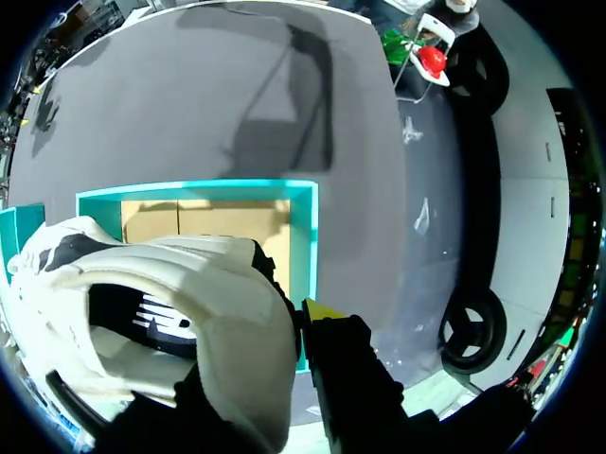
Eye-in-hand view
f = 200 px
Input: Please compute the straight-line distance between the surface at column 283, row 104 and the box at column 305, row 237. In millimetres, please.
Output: ~278 millimetres
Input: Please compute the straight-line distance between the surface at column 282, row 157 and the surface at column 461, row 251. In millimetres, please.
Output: ~2244 millimetres
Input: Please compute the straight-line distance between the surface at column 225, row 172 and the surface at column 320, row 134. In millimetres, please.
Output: ~202 millimetres
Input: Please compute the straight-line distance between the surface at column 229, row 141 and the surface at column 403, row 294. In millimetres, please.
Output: ~1721 millimetres
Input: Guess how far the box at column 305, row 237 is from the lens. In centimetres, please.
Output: ~27.4 centimetres
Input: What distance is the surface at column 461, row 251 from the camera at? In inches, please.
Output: ~63.8 inches
